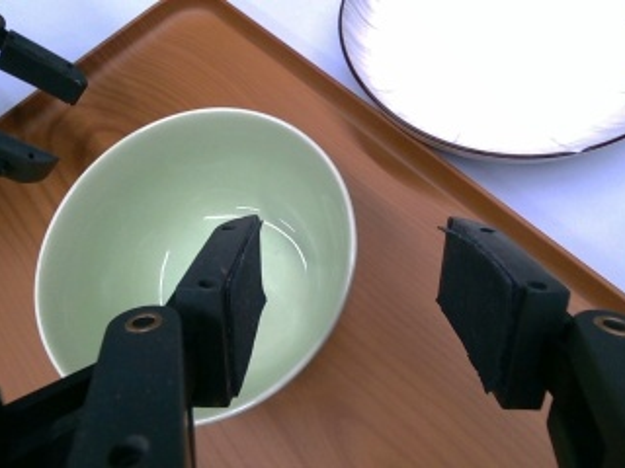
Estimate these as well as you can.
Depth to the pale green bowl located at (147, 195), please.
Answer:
19.3cm from the camera.
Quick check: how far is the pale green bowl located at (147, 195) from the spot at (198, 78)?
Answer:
Straight line: 11.4cm.
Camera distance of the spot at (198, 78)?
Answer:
Maybe 27.2cm.
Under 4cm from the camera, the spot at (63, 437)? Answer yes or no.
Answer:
No
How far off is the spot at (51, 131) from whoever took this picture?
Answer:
Its depth is about 27.2cm.
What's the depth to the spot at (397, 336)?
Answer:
Depth: 19.4cm.
